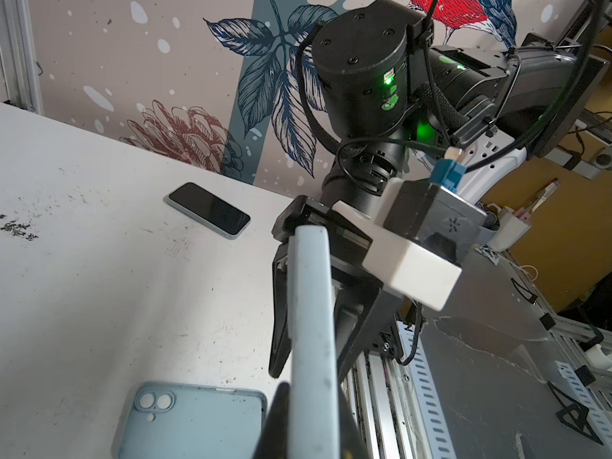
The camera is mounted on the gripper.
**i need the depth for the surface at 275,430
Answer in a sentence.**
It's roughly 0.073 meters from the lens.

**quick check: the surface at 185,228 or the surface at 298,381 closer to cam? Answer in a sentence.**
The surface at 298,381 is nearer the lens.

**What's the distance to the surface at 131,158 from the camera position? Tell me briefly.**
Close to 0.630 meters.

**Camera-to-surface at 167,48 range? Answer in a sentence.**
It's roughly 0.600 meters from the lens.

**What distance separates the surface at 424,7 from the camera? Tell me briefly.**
Around 0.547 meters.

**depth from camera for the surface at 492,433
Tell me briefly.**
Looks like 0.474 meters.

